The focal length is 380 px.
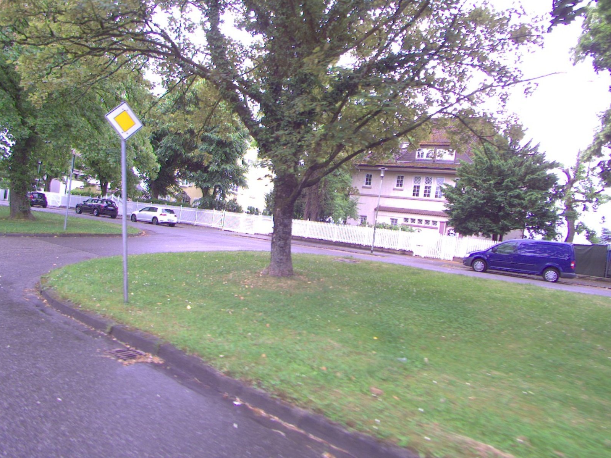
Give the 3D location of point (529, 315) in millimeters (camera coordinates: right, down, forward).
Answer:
(4534, 1675, 7408)

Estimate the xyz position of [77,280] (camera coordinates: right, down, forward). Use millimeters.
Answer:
(-4146, 914, 7027)

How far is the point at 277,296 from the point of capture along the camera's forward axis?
740 cm

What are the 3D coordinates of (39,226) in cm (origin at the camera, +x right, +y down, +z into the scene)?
(-1136, -10, 1662)

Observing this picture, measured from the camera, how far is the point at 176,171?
4271 cm

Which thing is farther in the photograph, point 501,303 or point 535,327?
point 501,303

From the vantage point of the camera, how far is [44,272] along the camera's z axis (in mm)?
8226

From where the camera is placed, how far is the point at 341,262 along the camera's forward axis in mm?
13205

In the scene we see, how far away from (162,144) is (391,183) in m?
20.9

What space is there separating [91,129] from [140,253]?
7.51 metres

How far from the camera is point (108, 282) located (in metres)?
7.24

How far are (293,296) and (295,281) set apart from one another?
123 centimetres

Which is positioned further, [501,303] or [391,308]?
[501,303]

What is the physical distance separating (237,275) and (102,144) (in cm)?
1060

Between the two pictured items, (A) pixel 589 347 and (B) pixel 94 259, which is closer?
(A) pixel 589 347

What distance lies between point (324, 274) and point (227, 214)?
24.1m

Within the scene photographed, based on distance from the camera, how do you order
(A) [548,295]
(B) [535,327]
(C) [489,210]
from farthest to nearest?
(C) [489,210]
(A) [548,295]
(B) [535,327]

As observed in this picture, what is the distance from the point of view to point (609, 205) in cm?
3365

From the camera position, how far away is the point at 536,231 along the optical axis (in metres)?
21.7

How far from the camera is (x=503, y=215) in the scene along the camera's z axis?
70.3 ft

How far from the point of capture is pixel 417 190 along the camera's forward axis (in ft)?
111

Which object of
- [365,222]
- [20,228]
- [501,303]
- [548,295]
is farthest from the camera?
[365,222]

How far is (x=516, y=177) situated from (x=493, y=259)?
6894 millimetres
